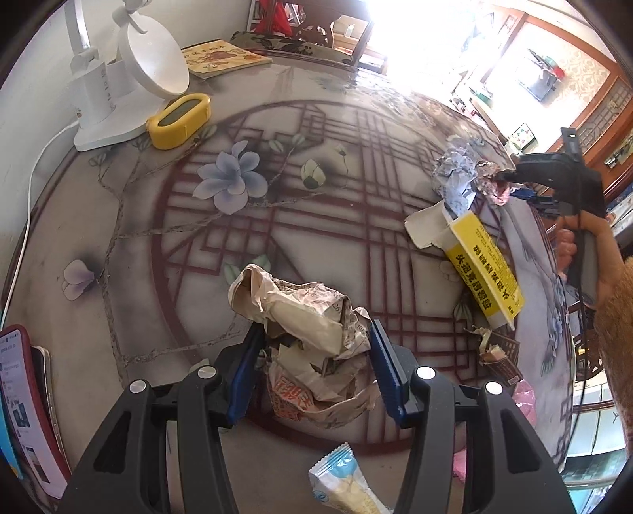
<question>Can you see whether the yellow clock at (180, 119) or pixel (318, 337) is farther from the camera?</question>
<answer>the yellow clock at (180, 119)</answer>
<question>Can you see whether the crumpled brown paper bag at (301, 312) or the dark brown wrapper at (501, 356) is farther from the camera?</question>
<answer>the dark brown wrapper</answer>
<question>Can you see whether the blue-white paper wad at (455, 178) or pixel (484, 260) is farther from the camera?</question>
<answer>the blue-white paper wad at (455, 178)</answer>
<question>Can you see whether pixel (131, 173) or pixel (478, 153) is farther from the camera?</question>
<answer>pixel (478, 153)</answer>
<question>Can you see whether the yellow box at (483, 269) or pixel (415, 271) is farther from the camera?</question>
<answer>pixel (415, 271)</answer>
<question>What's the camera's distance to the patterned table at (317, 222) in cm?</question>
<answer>20.6 cm</answer>
